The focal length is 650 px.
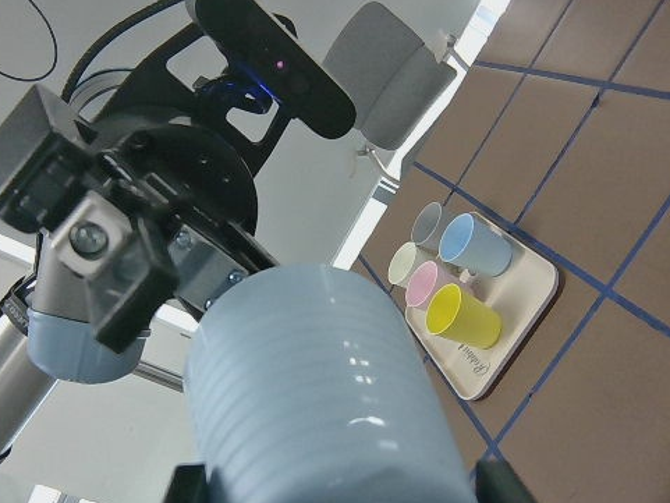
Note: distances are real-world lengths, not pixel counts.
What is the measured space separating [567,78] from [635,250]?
0.391 metres

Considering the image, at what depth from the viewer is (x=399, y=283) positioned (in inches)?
42.40

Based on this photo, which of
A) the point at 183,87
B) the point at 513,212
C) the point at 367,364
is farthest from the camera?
the point at 513,212

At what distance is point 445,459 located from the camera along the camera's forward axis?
13.2 cm

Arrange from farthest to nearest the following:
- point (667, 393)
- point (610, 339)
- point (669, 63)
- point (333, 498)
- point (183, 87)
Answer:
point (669, 63)
point (610, 339)
point (667, 393)
point (183, 87)
point (333, 498)

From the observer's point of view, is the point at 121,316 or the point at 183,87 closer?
the point at 121,316

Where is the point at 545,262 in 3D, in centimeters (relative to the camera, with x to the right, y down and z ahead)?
(28.3, 1.5, 89.4)

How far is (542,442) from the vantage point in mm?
764

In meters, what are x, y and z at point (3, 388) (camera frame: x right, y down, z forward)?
(-0.229, 0.094, 0.433)

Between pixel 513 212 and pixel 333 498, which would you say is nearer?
pixel 333 498

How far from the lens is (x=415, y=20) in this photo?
2.403 m

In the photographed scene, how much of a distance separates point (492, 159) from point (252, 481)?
3.536ft

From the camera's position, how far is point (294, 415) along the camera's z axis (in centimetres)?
13.6

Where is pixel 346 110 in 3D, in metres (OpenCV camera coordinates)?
(0.005, -0.063, 0.292)

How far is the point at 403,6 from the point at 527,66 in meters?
1.322

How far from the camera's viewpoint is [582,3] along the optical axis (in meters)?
1.109

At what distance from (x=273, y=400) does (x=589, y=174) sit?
0.849 meters

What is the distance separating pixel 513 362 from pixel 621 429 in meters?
0.201

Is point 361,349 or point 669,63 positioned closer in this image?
point 361,349

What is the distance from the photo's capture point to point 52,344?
1.112ft

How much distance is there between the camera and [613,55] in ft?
3.191

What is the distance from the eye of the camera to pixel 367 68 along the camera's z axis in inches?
94.04

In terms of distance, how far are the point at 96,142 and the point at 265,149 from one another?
88 millimetres
